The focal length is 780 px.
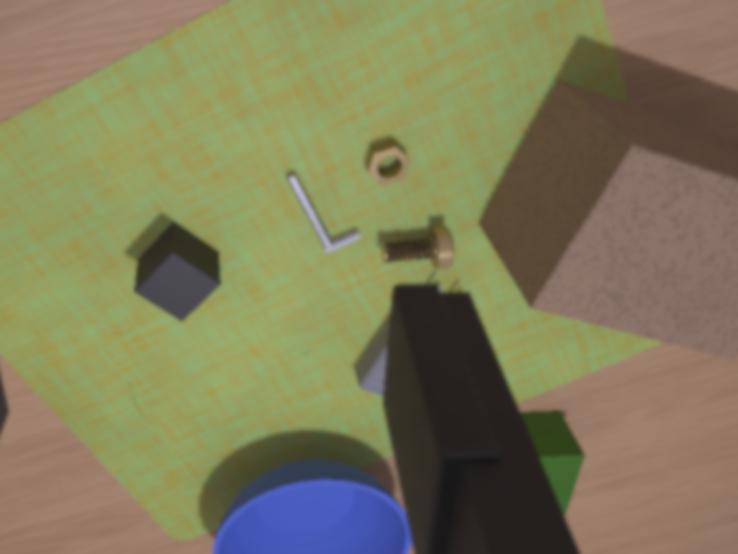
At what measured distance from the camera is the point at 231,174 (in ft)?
1.060

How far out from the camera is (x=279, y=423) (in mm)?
411

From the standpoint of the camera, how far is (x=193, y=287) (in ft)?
1.053

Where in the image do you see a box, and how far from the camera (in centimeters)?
(653, 224), 29.9 centimeters

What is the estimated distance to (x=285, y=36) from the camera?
294 millimetres

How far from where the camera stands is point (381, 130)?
1.068ft

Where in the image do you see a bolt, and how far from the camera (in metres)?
(423,247), 0.349 metres

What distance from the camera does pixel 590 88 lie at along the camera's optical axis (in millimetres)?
334

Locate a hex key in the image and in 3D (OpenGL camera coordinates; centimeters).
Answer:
(316, 218), at (-2.3, 2.6, -33.9)

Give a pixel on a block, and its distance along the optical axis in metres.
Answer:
(178, 272), 0.316 metres

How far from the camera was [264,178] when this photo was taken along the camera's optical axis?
12.89 inches

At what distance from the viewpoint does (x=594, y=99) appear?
321 millimetres

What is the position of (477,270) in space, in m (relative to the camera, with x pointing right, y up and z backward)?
(0.050, 0.004, -0.378)

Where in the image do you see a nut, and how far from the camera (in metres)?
(391, 172), 0.333 metres

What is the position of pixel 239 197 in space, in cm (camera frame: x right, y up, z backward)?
(-5.6, 3.4, -33.0)

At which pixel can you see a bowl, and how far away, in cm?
(310,538), 45.8 cm
